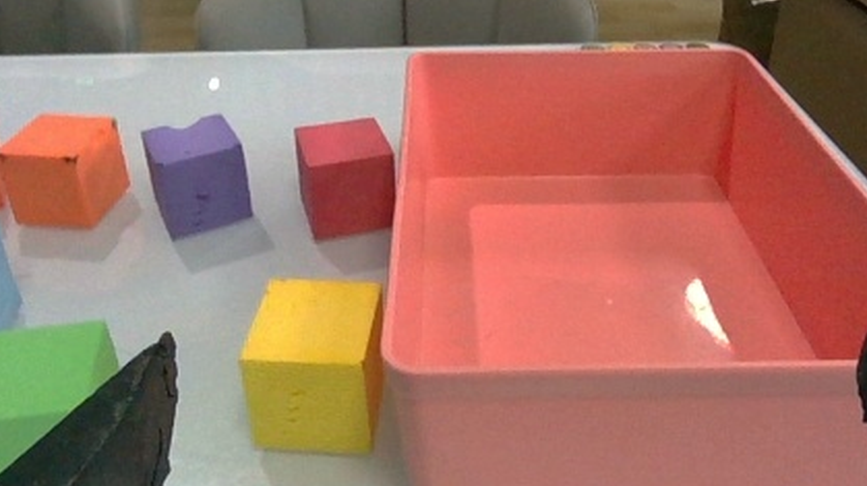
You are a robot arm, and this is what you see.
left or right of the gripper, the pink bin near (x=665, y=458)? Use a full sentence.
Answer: To bring the tool in line with the pink bin near (x=665, y=458), nudge it right.
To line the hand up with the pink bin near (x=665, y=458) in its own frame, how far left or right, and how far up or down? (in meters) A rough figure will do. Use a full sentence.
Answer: The alignment correction needed for the pink bin near (x=665, y=458) in the tool frame is 0.10 m right and 0.21 m down.
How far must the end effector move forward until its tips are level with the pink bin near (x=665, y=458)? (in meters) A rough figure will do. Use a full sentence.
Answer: Only counting the approach direction, the pink bin near (x=665, y=458) is forward of the fingertip plane by 0.16 m.
